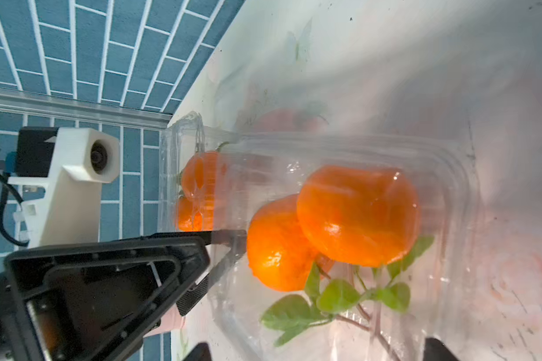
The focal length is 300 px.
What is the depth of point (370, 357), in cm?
19.2
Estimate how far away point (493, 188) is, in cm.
14.0
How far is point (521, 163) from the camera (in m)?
0.13
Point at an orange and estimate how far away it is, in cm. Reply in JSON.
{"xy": [281, 252], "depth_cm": 17.1}
